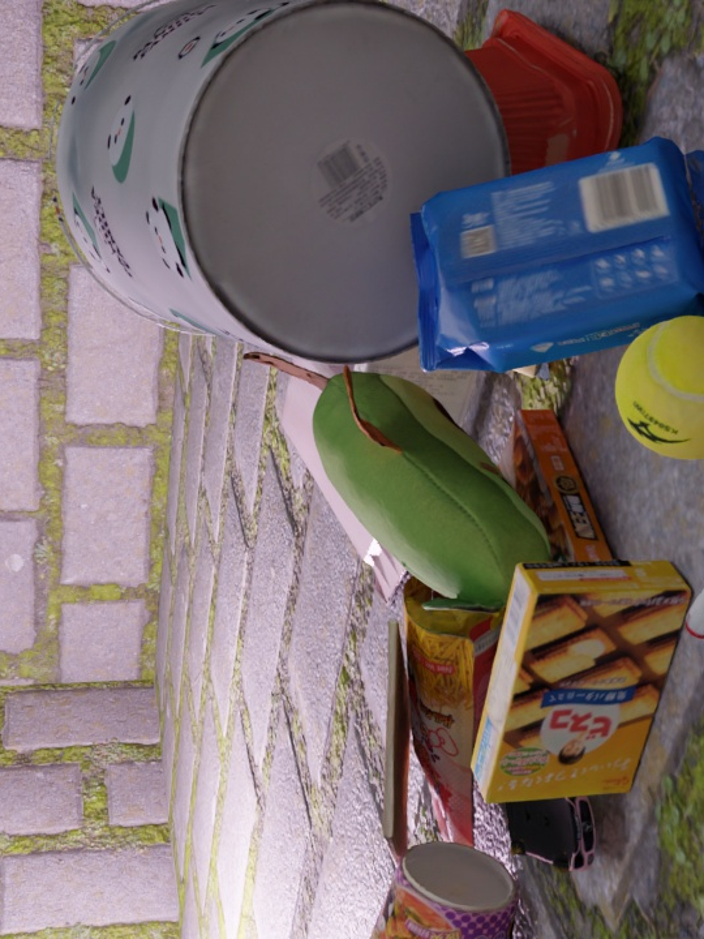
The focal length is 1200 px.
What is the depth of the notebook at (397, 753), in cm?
87.5
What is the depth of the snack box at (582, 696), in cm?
63.1
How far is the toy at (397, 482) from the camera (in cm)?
73.5
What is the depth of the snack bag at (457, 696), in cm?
88.9
